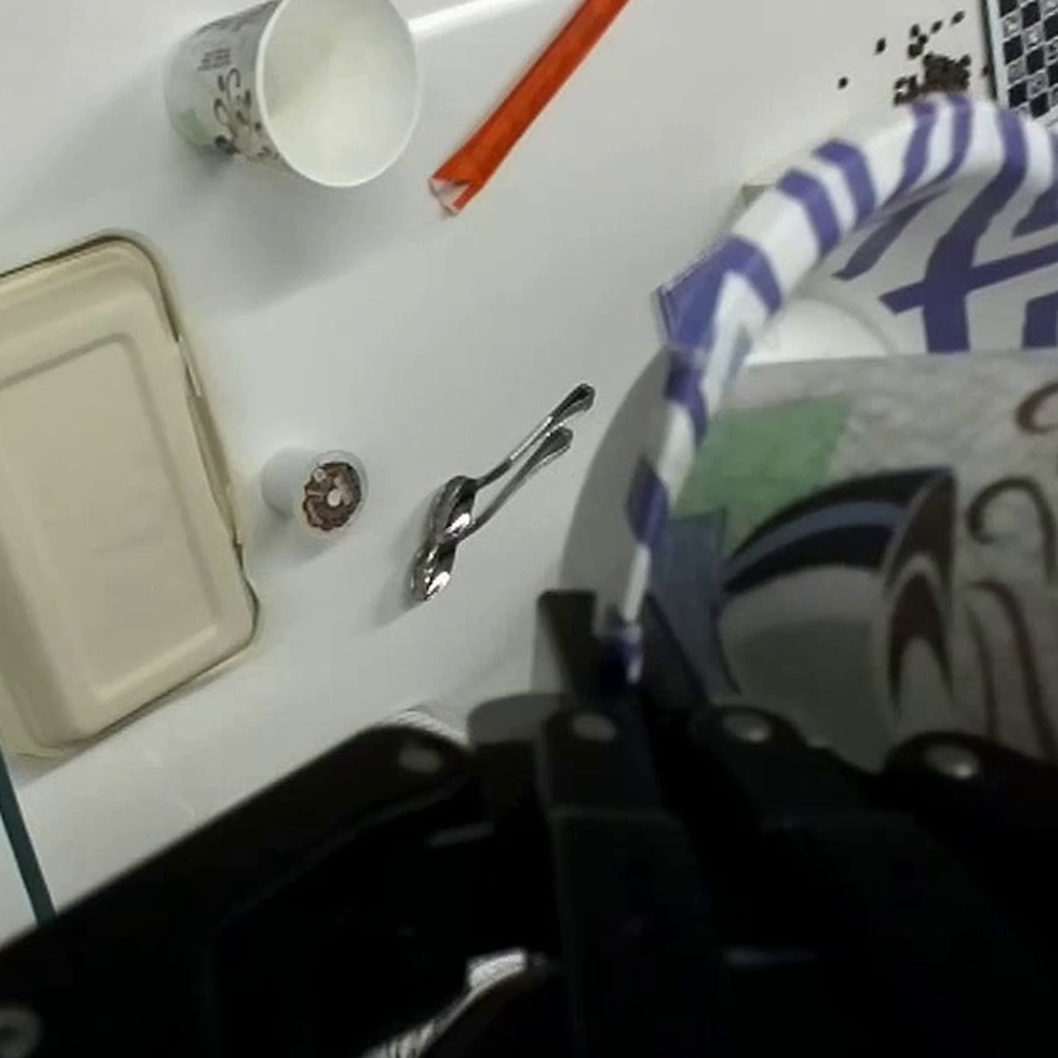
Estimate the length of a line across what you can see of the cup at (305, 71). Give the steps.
True size ≈ 11.5 cm
Endpoints: (190, 35), (416, 107)
Size in the image = √((416 − 190)² + (107 − 35)²) = 237 px
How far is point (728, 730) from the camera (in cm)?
12.7
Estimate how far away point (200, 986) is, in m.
0.092
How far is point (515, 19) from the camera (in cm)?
73.5
